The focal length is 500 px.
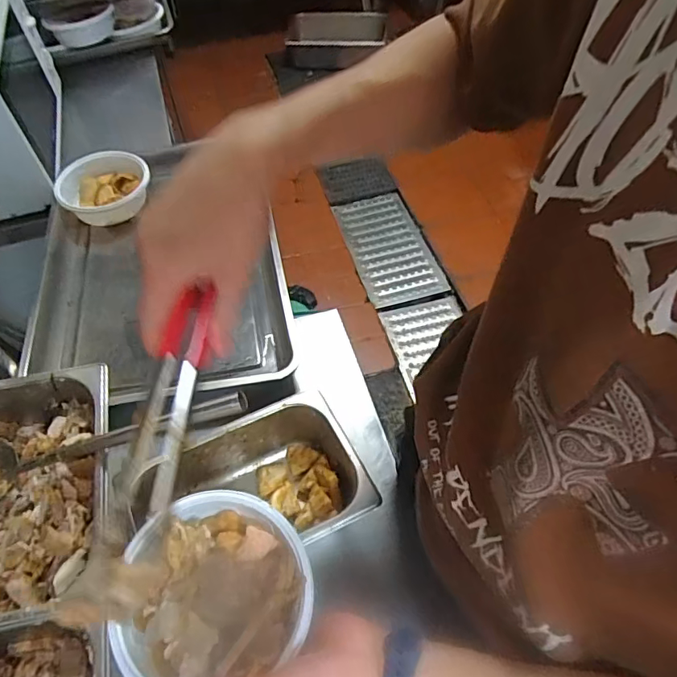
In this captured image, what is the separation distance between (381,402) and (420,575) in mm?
1000

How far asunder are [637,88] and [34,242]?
1051mm

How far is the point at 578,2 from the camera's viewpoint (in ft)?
0.98

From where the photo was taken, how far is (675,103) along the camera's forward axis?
21.7 centimetres

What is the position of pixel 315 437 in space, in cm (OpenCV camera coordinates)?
(-3.0, 12.7, 63.1)

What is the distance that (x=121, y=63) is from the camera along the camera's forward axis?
1.26 metres

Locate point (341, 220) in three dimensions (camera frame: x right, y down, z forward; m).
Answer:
(0.004, -0.456, 1.997)

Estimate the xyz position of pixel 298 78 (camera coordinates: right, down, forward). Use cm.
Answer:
(-19.6, -119.4, 238.1)

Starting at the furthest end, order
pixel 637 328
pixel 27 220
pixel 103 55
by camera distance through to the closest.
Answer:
pixel 103 55 → pixel 27 220 → pixel 637 328

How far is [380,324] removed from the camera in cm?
176.4

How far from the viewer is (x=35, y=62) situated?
114.3 centimetres

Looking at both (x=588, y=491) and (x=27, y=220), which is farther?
(x=27, y=220)

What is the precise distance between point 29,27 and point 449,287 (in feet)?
4.67

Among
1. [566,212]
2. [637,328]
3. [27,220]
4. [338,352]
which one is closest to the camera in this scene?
[637,328]

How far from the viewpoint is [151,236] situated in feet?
0.96

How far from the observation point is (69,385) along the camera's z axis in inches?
21.72

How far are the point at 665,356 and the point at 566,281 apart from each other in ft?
0.19

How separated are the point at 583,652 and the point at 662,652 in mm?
57

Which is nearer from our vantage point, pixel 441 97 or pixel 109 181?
pixel 441 97

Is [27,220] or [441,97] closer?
[441,97]

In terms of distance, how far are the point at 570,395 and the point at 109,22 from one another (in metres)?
1.44

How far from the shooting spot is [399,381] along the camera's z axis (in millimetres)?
1620

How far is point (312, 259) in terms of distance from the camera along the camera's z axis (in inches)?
70.66
